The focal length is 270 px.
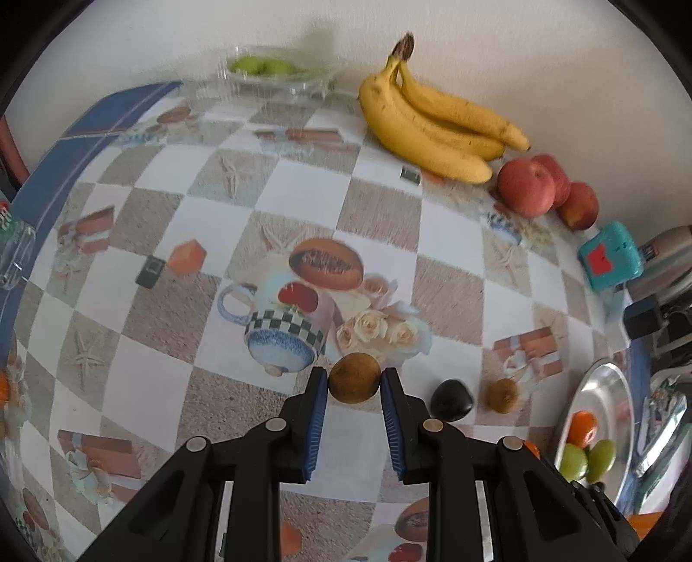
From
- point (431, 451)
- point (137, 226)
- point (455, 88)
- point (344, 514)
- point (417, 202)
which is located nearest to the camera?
point (431, 451)

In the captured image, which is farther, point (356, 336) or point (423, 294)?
point (423, 294)

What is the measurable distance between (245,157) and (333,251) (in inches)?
5.02

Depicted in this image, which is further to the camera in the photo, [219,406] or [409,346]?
[409,346]

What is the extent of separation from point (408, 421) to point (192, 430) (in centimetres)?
13.2

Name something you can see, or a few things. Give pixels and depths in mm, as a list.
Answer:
- table (302, 185): 202 mm

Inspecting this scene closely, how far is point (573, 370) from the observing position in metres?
0.204

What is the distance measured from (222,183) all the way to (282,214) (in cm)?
6.5

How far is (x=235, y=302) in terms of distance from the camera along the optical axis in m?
0.162

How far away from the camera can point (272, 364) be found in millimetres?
155

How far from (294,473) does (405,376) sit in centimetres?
11.8

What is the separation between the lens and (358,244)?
0.194 meters

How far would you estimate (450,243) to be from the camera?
0.699ft

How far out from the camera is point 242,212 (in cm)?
18.3

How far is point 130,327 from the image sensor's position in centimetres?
13.8

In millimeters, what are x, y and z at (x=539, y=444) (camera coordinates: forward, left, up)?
(170, -170, -126)

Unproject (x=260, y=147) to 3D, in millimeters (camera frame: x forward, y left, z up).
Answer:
(210, 86, 149)

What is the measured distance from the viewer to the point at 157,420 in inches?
4.87
